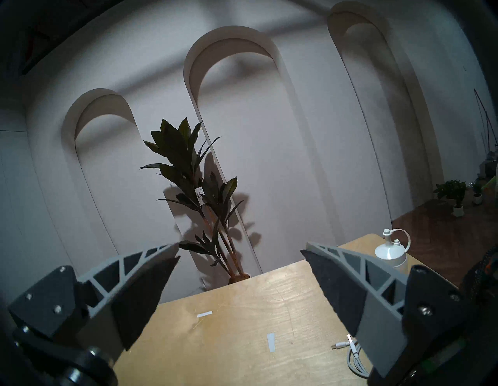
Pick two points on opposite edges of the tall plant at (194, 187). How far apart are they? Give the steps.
True span ≈ 121.4 cm
Opposite edges: (168, 122), (229, 275)
Apparent span = √((229 − 168)² + (275 − 122)²) = 165 px
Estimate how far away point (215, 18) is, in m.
1.352
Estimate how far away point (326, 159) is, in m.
1.520
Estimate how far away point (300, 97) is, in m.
1.454
